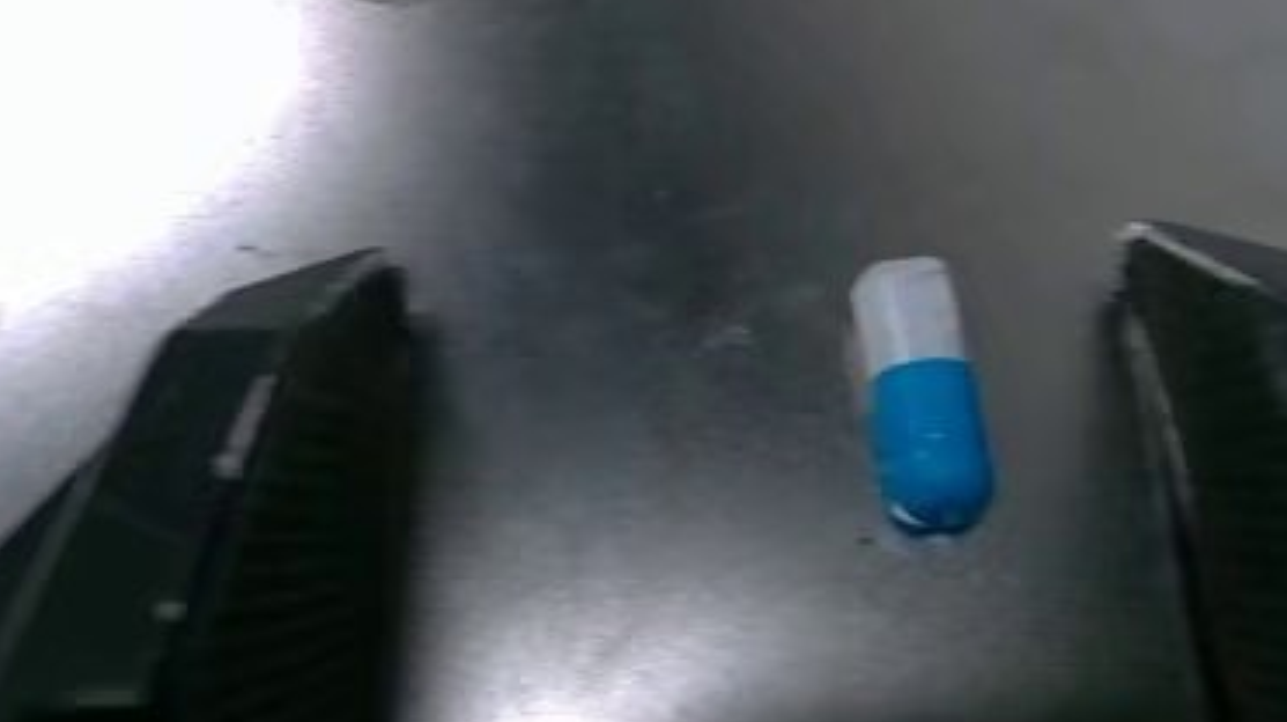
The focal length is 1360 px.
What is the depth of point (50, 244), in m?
0.11
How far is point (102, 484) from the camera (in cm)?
7.1
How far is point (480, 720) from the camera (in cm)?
8.9
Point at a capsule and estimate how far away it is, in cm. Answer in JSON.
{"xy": [927, 425], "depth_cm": 9.4}
